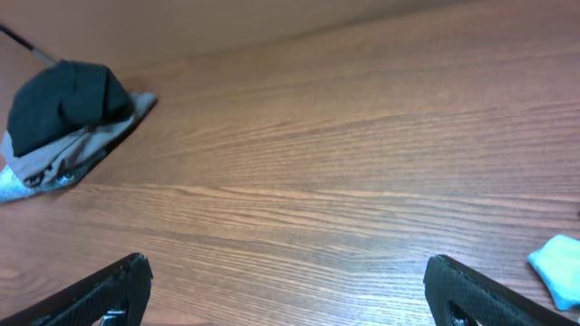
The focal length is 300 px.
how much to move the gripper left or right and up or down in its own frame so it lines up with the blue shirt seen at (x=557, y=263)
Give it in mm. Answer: right: 203 mm / down: 90 mm
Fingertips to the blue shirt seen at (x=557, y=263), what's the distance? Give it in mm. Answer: 243 mm
